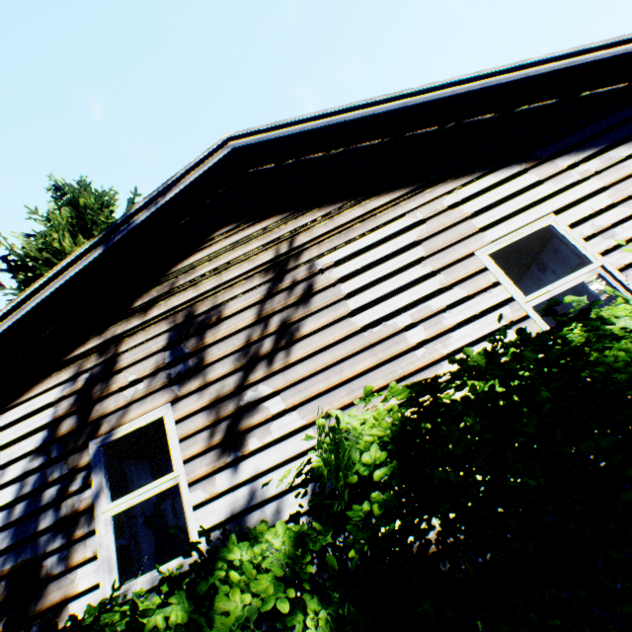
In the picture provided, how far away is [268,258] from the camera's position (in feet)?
14.1

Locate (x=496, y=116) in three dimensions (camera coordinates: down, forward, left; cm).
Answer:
(-288, 455, -260)

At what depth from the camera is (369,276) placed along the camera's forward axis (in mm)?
3873

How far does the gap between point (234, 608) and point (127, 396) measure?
336cm

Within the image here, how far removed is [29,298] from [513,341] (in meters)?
5.34

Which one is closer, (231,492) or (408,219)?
(231,492)

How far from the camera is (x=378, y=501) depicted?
138cm

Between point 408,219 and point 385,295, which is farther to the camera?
point 408,219

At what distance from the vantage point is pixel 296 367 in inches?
141

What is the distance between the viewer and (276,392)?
11.5 feet

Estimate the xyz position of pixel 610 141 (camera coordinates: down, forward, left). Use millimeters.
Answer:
(-2206, 4000, -3731)

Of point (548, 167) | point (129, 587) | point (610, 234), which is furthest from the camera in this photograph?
point (548, 167)

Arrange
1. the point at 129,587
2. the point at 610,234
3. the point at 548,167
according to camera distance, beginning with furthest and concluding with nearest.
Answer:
the point at 548,167 > the point at 610,234 > the point at 129,587

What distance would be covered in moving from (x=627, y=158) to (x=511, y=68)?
1.81 m

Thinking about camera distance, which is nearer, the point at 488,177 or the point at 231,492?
the point at 231,492

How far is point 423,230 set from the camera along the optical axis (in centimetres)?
400

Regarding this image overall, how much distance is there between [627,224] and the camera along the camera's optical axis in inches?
138

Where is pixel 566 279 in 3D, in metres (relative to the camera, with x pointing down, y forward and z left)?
(-0.39, 3.38, -2.68)

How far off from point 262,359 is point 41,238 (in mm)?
13160

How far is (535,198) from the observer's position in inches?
152

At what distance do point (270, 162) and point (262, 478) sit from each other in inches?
175

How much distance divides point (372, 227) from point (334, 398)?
227 cm

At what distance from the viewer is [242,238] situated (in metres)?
4.54
